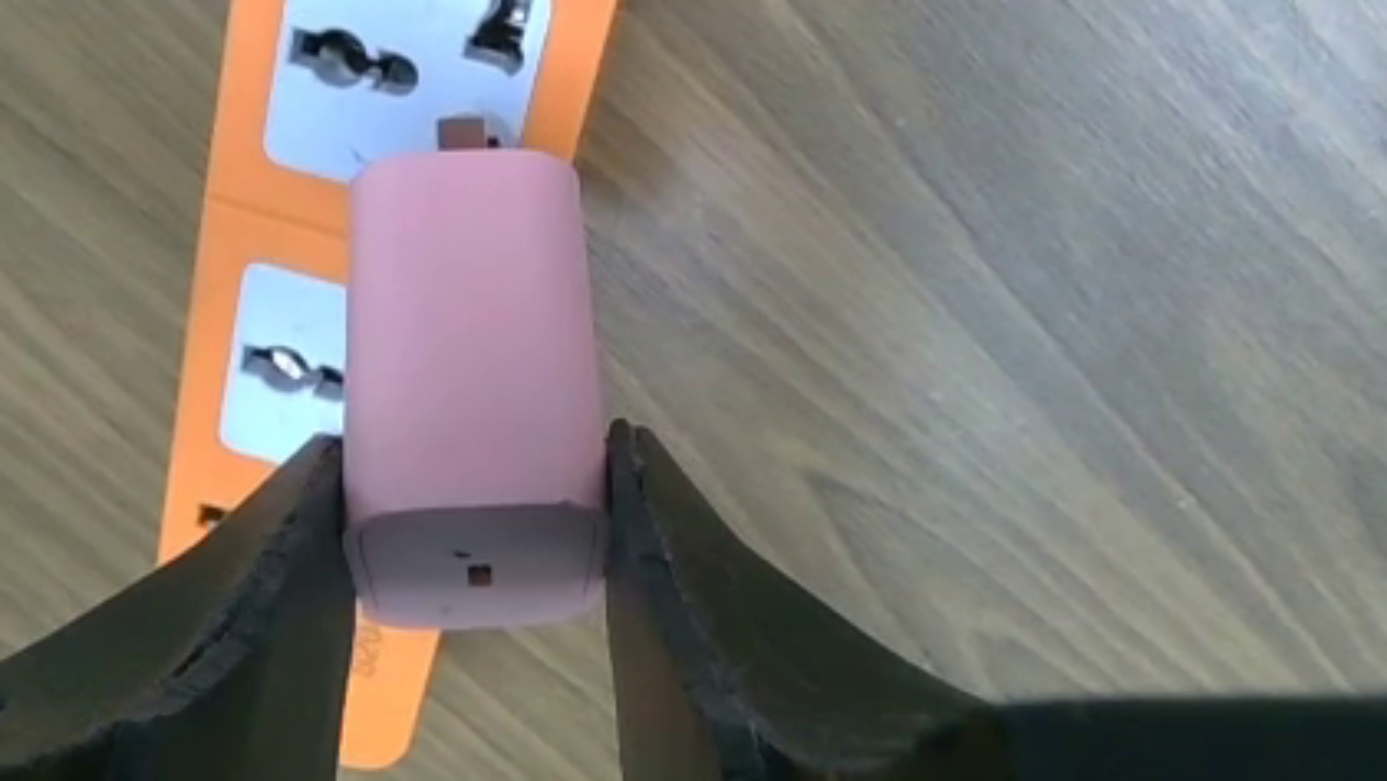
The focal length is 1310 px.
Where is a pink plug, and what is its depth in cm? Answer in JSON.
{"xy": [469, 357], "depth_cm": 13.3}
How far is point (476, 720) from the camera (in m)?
0.262
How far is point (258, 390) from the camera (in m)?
0.194
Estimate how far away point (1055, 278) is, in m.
0.198
